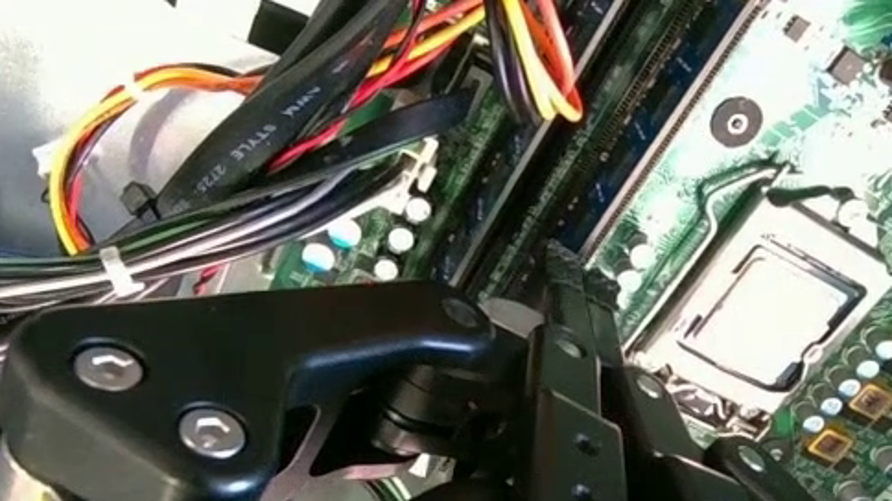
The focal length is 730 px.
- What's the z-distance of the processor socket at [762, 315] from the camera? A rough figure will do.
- 19 cm.
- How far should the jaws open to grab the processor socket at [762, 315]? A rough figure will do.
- 5 cm.
